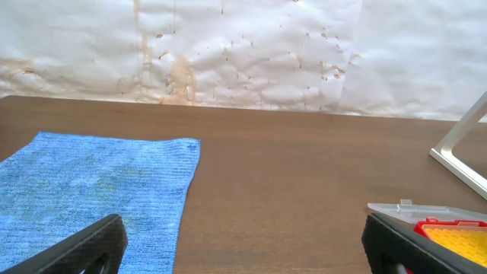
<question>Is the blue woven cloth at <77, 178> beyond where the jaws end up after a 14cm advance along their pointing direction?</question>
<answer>Yes</answer>
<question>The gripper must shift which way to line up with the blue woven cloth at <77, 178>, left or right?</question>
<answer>left</answer>
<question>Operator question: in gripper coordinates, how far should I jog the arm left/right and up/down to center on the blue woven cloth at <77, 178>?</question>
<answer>Left: 24.7cm, down: 13.6cm</answer>
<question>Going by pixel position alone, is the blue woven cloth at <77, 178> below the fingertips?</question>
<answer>No</answer>
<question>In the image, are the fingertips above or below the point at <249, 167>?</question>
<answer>Below</answer>
